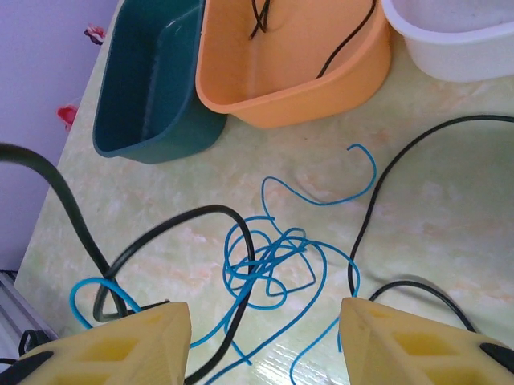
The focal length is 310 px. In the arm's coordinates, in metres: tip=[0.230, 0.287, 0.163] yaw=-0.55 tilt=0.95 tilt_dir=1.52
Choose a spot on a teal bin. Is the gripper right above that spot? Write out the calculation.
Teal bin: at (152, 119)
Where the gripper would land: (388, 309)
Error right in the picture ≈ -0.254 m
Error up in the picture ≈ 0.240 m
Picture right, in the arm's axes = (cos(yaw), sin(yaw)) = (cos(-0.55), sin(-0.55)) = (0.853, -0.523)
Picture up, in the arm's axes = (-sin(yaw), cos(yaw)) = (0.523, 0.853)
Move = error right × picture right + error up × picture up = -0.254 × (0.853, -0.523) + 0.240 × (0.523, 0.853) = (-0.091, 0.338) m
Target = tip + move = (0.230, 0.287) + (-0.091, 0.338) = (0.139, 0.625) m
Length of the move = √((-0.091)² + 0.338²) = 0.350 m
Lined up (within 0.02 m)? 0.350 ≥ 0.02, so no
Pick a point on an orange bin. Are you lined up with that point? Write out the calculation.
Orange bin: at (259, 79)
Where the gripper would land: (388, 309)
Error right in the picture ≈ -0.087 m
Error up in the picture ≈ 0.225 m
Picture right, in the arm's axes = (cos(yaw), sin(yaw)) = (cos(-0.55), sin(-0.55)) = (0.853, -0.523)
Picture up, in the arm's axes = (-sin(yaw), cos(yaw)) = (0.523, 0.853)
Move = error right × picture right + error up × picture up = -0.087 × (0.853, -0.523) + 0.225 × (0.523, 0.853) = (0.043, 0.237) m
Target = tip + move = (0.230, 0.287) + (0.043, 0.237) = (0.273, 0.524) m
Length of the move = √(0.043² + 0.237²) = 0.241 m
Lined up (within 0.02 m)? 0.241 ≥ 0.02, so no
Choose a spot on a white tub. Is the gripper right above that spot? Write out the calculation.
White tub: at (459, 40)
Where the gripper would land: (388, 309)
Error right in the picture ≈ 0.074 m
Error up in the picture ≈ 0.130 m
Picture right, in the arm's axes = (cos(yaw), sin(yaw)) = (cos(-0.55), sin(-0.55)) = (0.853, -0.523)
Picture up, in the arm's axes = (-sin(yaw), cos(yaw)) = (0.523, 0.853)
Move = error right × picture right + error up × picture up = 0.074 × (0.853, -0.523) + 0.130 × (0.523, 0.853) = (0.131, 0.072) m
Target = tip + move = (0.230, 0.287) + (0.131, 0.072) = (0.361, 0.359) m
Length of the move = √(0.131² + 0.072²) = 0.149 m
Lined up (within 0.02 m)? 0.149 ≥ 0.02, so no
